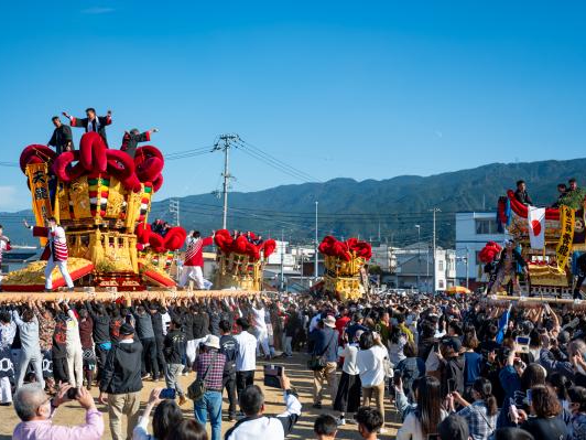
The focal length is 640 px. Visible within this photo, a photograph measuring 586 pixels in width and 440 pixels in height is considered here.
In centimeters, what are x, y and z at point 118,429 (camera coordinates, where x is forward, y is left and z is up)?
(776, 214, -256)

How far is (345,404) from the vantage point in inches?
424

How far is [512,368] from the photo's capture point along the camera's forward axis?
7061 mm

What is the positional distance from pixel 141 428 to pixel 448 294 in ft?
128

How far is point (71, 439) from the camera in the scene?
4.27m

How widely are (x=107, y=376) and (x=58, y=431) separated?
3352 mm

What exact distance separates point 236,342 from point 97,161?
7092 millimetres

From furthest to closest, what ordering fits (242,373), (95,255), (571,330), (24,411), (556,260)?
(556,260) > (95,255) > (571,330) > (242,373) > (24,411)

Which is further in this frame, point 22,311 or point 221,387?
point 22,311

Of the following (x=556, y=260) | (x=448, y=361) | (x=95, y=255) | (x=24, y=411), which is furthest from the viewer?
(x=556, y=260)

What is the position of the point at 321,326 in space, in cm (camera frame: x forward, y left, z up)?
(1249, -55, -210)

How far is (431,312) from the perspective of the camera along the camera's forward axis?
15976 millimetres

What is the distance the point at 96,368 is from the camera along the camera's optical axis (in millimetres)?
12872

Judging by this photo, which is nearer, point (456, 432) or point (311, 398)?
point (456, 432)

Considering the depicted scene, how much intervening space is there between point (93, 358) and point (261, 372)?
16.8ft

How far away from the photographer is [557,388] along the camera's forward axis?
6018 millimetres

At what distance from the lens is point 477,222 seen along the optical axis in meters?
65.9

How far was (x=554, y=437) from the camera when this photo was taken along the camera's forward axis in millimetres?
4897

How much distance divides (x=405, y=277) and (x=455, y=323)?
70009 mm

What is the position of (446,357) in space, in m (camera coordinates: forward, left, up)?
(7.84, -1.89, -1.70)

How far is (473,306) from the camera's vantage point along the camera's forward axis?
2240cm

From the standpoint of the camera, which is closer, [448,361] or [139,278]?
[448,361]

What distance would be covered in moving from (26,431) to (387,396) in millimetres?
9745
